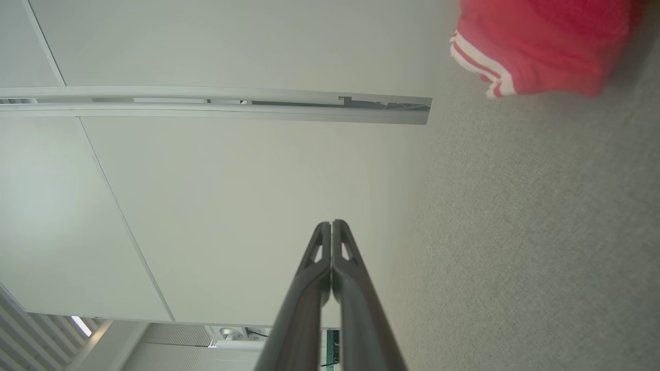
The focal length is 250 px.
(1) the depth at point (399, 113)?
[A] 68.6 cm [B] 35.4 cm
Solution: A
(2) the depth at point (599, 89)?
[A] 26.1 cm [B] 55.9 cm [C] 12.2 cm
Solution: C
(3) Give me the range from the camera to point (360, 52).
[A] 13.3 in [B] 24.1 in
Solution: B
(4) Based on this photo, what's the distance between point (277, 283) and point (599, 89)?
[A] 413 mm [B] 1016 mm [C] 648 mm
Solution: B
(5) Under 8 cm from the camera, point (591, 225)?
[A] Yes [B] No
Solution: B
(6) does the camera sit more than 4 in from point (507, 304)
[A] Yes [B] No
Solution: A
